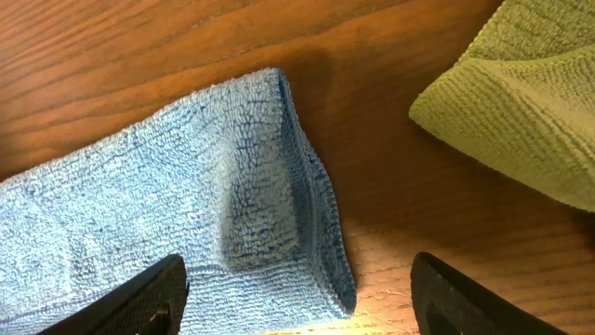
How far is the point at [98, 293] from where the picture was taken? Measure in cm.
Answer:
16.4 centimetres
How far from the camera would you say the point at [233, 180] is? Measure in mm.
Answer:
119 millimetres
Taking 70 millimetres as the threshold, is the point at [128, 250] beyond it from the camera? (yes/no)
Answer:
yes
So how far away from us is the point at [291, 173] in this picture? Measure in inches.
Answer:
4.5 inches
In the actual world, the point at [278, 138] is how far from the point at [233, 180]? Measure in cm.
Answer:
2.5 centimetres
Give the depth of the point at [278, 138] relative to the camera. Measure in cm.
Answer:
11.3 centimetres
